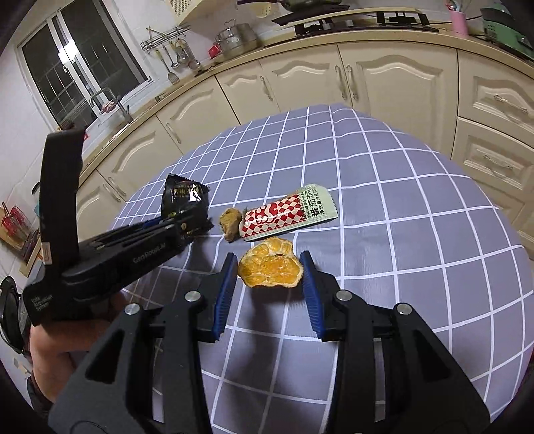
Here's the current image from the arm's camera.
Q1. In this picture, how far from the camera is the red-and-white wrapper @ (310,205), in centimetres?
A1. 15.4cm

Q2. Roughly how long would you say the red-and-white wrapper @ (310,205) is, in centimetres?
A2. 7.6cm

